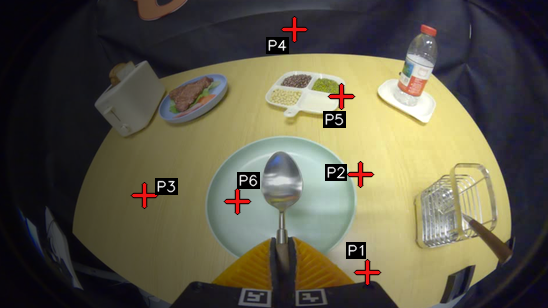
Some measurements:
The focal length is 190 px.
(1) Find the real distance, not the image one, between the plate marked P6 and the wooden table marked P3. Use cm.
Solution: 21.8 centimetres.
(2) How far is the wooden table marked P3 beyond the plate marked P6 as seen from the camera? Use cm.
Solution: 4.2 centimetres.
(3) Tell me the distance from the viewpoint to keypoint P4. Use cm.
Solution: 57.7 centimetres.
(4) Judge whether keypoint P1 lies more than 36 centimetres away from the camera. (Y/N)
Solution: N.
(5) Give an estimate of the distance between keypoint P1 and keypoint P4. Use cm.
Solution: 85.1 centimetres.
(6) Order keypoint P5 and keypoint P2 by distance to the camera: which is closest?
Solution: Keypoint P2.
